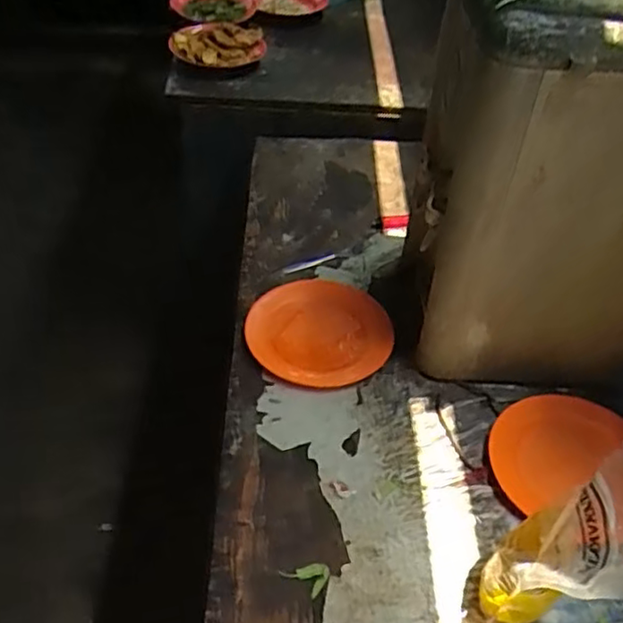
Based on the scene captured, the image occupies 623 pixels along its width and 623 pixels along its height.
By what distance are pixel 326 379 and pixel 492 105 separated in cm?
42.6

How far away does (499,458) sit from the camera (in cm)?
86.9

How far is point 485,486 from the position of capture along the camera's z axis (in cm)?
84.1

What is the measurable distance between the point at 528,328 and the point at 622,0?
39.7 centimetres

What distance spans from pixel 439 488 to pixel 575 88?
0.490 meters

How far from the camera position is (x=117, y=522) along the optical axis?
1.520 metres

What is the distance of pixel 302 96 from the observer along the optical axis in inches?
59.55

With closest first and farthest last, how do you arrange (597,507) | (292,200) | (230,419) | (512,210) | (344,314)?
(597,507), (512,210), (230,419), (344,314), (292,200)

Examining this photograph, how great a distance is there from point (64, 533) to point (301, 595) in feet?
3.331

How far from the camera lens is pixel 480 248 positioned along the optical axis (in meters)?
0.850

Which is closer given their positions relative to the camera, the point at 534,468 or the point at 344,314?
the point at 534,468

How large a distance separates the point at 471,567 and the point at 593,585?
0.679 feet

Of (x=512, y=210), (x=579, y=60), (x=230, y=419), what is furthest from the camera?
(x=230, y=419)

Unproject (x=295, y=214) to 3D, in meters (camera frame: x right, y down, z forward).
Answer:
(-0.031, -0.186, 1.298)

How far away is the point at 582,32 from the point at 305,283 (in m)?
0.553

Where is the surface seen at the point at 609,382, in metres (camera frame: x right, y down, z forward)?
(0.446, 0.109, 0.976)

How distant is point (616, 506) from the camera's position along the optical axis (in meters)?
0.601

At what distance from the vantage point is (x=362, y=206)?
134.0 cm

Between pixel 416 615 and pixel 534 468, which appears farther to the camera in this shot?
pixel 534 468

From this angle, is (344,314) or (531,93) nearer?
(531,93)

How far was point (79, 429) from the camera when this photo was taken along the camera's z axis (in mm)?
1893

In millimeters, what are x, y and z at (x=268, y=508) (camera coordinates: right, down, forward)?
(-54, 246, 790)

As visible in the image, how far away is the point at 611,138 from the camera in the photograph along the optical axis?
72.7 centimetres
